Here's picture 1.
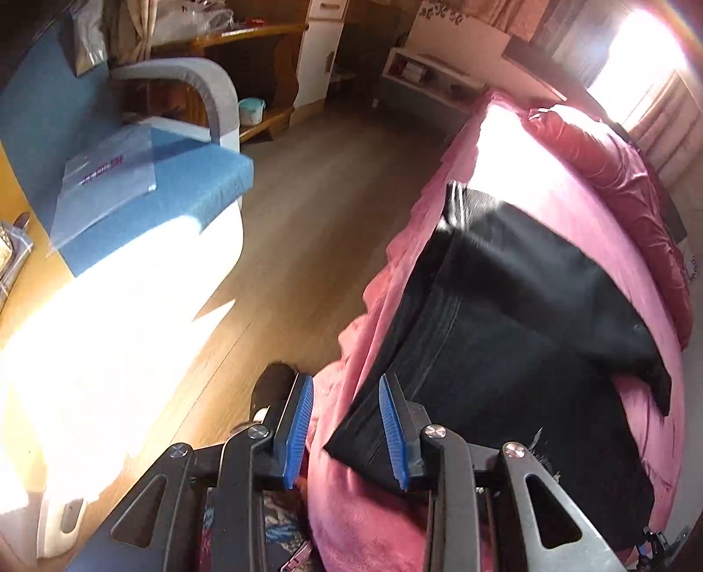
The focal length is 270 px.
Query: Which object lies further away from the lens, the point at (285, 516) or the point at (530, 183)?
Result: the point at (530, 183)
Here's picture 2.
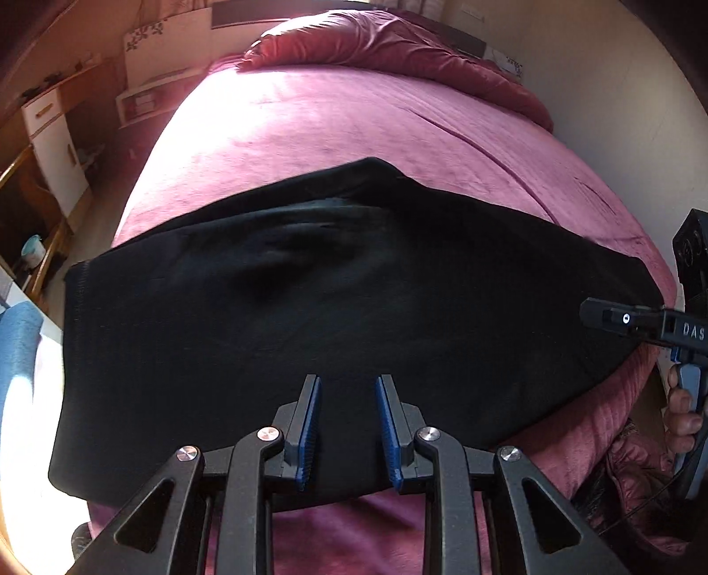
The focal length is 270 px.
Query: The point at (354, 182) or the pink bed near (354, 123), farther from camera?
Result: the pink bed near (354, 123)
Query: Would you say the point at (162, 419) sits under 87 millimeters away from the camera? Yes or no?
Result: no
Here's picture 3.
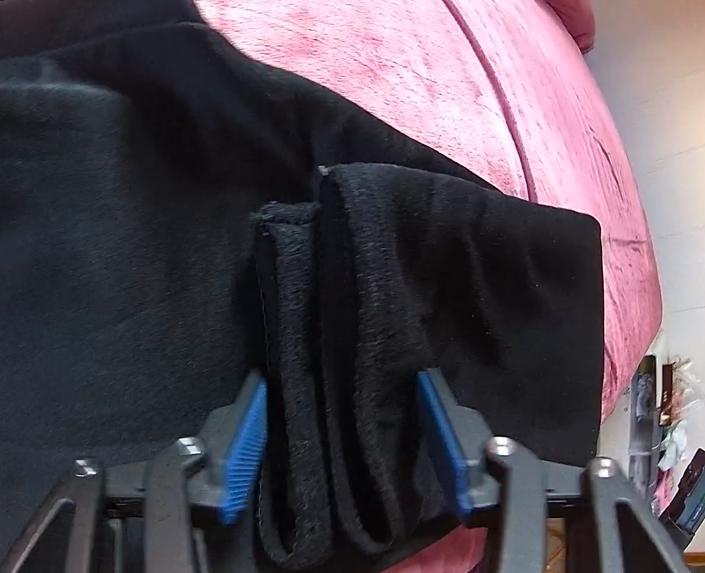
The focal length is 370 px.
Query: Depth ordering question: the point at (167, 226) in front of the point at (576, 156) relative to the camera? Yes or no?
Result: yes
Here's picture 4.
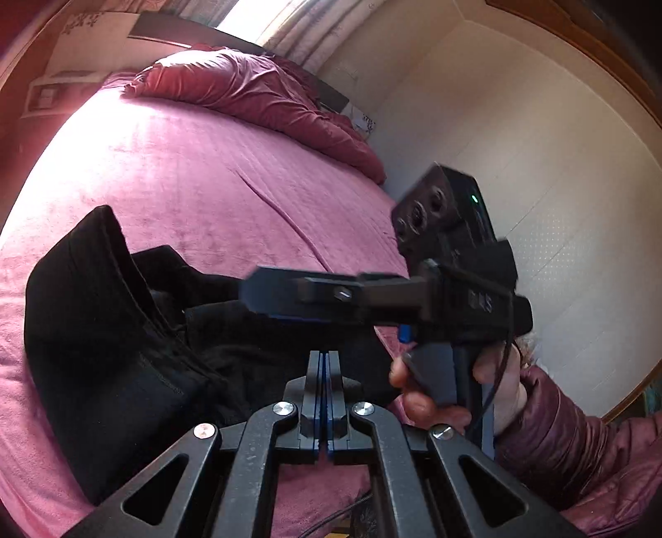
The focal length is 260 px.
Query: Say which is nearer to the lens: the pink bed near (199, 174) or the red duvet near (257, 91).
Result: the pink bed
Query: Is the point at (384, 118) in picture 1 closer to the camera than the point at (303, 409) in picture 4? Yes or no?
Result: no
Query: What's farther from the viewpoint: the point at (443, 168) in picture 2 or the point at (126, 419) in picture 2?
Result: the point at (443, 168) in picture 2
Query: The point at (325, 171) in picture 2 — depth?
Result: about 223 millimeters
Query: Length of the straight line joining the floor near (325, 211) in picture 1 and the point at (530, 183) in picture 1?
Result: about 614 millimeters
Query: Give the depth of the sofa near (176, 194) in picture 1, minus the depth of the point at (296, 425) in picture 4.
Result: 280 millimeters
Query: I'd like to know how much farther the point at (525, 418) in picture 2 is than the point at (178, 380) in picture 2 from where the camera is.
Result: about 21 millimeters
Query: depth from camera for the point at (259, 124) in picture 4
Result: about 937 millimeters
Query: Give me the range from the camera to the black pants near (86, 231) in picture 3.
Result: about 99 millimeters
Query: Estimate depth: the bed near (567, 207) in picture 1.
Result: about 405 millimeters
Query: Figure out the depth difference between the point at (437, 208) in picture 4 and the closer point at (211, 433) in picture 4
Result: about 82 millimeters
